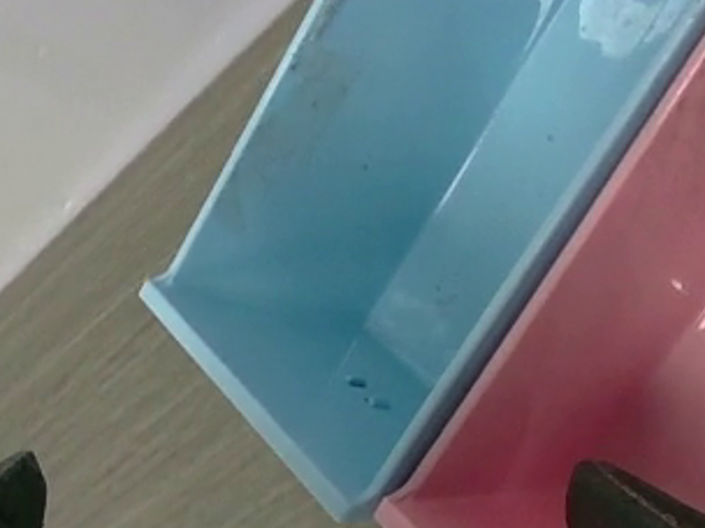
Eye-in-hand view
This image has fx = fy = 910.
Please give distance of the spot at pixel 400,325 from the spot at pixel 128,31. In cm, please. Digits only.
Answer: 13.1
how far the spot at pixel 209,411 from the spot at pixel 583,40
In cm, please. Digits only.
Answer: 15.2
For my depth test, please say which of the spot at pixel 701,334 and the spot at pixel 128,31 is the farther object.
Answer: spot at pixel 128,31
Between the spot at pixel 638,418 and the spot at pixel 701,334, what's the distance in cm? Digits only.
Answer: 2.1
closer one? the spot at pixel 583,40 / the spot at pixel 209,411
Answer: spot at pixel 583,40
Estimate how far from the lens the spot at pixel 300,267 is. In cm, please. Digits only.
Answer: 21.1
